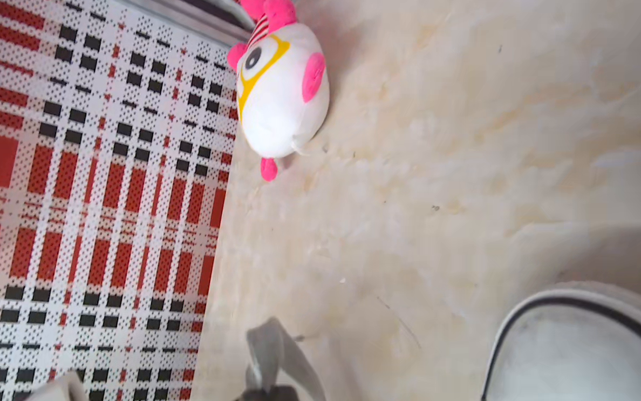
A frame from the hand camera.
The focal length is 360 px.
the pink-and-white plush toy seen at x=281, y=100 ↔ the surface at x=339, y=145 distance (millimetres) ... 67
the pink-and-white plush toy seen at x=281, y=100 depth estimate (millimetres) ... 330
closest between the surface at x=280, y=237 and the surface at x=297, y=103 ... surface at x=297, y=103
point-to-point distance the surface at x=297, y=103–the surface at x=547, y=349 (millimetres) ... 251
